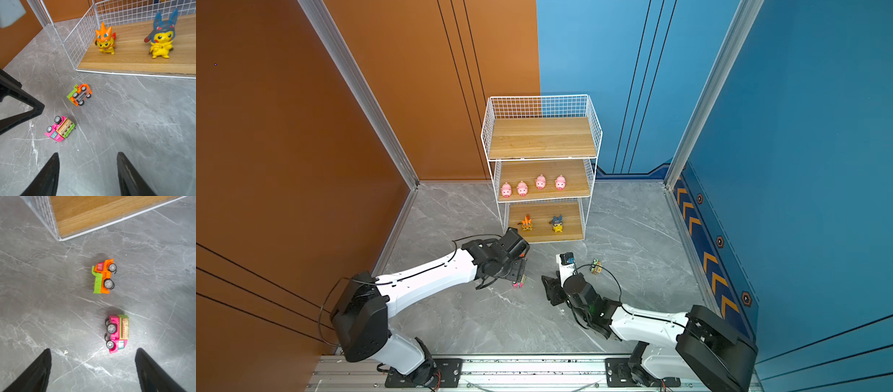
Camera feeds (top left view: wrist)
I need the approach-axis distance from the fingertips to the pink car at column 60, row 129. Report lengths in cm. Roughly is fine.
9 cm in the pointing direction.
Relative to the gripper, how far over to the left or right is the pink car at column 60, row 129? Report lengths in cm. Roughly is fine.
5 cm left, more or less.
